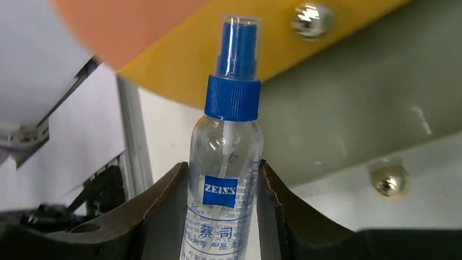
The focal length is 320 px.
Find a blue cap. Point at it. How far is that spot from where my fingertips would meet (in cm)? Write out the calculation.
Where the fingertips would meet: at (223, 170), depth ≈ 14.9 cm
Blue cap: at (234, 86), depth ≈ 12.2 cm
Forward = object depth - fingertip depth = 12.2 - 14.9 = -2.7 cm
Right of the fingertips ≈ 0.5 cm
Down from the fingertips ≈ -3.5 cm
Total distance = sqrt(forward^2 + right^2 + down^2) = sqrt((-2.7)^2 + 0.5^2 + (-3.5)^2) = 4.4 cm
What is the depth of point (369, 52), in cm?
27.5
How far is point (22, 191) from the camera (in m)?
0.651
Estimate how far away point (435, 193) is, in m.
0.224
